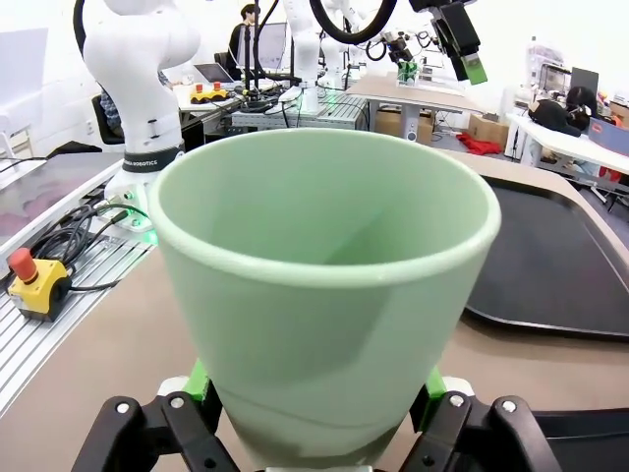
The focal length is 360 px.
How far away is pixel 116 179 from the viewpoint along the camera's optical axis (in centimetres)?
60.5

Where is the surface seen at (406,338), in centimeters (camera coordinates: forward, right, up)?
(6.3, 1.7, -1.7)

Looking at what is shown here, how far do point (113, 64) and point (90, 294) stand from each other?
35.8 centimetres

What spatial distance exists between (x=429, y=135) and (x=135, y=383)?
332.3 centimetres

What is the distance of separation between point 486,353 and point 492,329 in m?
0.03

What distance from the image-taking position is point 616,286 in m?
0.30

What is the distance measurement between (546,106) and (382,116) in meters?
2.09

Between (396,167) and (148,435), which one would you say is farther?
(396,167)

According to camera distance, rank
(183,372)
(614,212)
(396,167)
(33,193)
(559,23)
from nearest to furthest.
(396,167)
(183,372)
(33,193)
(614,212)
(559,23)

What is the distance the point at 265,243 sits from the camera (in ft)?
0.41

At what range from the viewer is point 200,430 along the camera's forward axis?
0.261 ft

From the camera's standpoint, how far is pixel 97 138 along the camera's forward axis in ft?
8.53

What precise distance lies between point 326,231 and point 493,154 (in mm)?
4271

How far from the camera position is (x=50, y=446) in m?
0.15

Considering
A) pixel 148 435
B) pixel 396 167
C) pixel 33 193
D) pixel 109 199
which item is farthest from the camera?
pixel 33 193

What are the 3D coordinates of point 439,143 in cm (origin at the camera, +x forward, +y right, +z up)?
(382.8, 142.9, 117.9)

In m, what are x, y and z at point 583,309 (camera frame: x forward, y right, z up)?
(0.270, 0.258, -0.062)

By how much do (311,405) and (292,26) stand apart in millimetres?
1700

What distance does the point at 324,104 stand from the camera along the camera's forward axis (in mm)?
1766

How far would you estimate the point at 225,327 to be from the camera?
0.06 metres

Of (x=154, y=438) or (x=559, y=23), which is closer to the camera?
(x=154, y=438)

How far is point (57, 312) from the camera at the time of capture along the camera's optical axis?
42.7 centimetres
